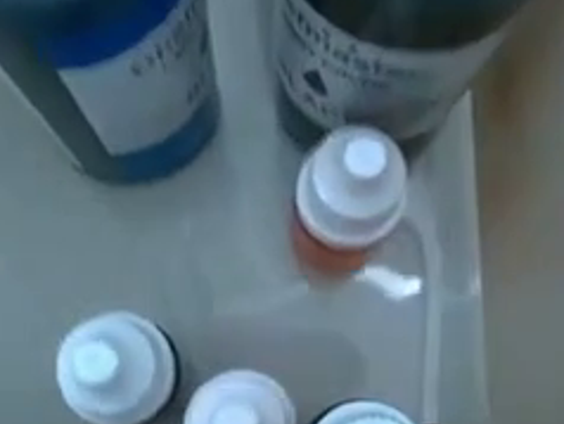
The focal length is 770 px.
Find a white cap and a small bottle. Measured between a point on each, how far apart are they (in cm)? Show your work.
White cap: at (117, 365), depth ≈ 12.0 cm
Small bottle: at (354, 176), depth ≈ 10.8 cm
Offset in the image plane ≈ 4.5 cm
Depth offset = 12.0 − 10.8 = 1.2 cm
Distance = √(offset in the image plane² + depth offset²) = √(4.5² + 1.2²) = 4.7 cm
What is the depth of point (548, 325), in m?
0.13
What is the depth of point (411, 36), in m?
0.09
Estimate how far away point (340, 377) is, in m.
0.15
